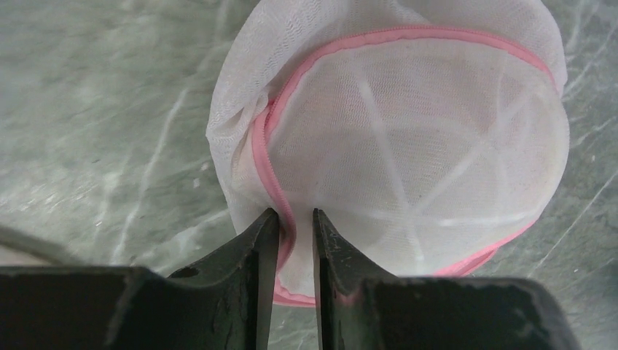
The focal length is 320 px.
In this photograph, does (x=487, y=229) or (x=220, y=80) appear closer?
(x=220, y=80)

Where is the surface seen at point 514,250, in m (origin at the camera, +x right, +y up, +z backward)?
(0.158, -0.056, -0.239)

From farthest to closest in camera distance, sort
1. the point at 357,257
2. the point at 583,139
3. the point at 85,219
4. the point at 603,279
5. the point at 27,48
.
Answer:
1. the point at 603,279
2. the point at 583,139
3. the point at 85,219
4. the point at 27,48
5. the point at 357,257

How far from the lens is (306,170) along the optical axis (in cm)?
13.1

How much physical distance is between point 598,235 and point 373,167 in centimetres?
26.6

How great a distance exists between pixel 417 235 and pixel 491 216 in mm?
37

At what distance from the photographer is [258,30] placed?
0.372 ft

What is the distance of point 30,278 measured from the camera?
0.034 m

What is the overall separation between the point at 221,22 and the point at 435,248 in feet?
0.451

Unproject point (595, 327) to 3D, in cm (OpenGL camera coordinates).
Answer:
(29.4, -15.4, -31.9)

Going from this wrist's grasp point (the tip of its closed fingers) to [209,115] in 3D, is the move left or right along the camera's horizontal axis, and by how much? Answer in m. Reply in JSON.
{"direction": "left", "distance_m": 0.038}

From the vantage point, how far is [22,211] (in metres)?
0.132

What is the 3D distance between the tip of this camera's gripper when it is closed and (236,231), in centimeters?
3.5

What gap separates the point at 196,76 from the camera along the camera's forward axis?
135 mm

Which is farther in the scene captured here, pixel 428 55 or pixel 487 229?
pixel 487 229

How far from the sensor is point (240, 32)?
0.408ft

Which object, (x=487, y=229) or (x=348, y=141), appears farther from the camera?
(x=487, y=229)

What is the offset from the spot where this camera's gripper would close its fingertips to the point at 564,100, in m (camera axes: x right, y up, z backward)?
(0.173, 0.067, -0.053)

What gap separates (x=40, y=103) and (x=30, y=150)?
0.020 m

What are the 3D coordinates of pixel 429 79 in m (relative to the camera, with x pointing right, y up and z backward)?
(0.047, 0.037, -0.121)

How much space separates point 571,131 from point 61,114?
294 mm

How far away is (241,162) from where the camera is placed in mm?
135

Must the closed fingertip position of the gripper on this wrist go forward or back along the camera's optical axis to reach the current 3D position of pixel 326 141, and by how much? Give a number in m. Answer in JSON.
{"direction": "back", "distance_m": 0.024}

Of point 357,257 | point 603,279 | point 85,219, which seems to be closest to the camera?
point 357,257

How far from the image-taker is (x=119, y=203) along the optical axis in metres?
0.143

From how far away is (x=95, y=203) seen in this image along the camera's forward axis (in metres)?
0.140

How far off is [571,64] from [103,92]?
259 mm
